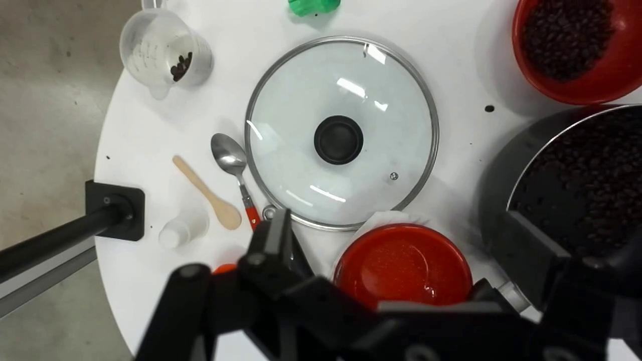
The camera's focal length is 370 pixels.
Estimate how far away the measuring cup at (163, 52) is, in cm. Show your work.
Physical size: about 8.8 cm
Edges: (137, 80), (189, 27)
Size in the image = sqrt((189 - 137)^2 + (80 - 27)^2) = 74 px
Depth = focal length * physical size / size in the image = 370 * 8.8 / 74 = 44.0 cm
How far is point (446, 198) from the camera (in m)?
0.481
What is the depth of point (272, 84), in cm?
47.0
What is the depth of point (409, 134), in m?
0.468
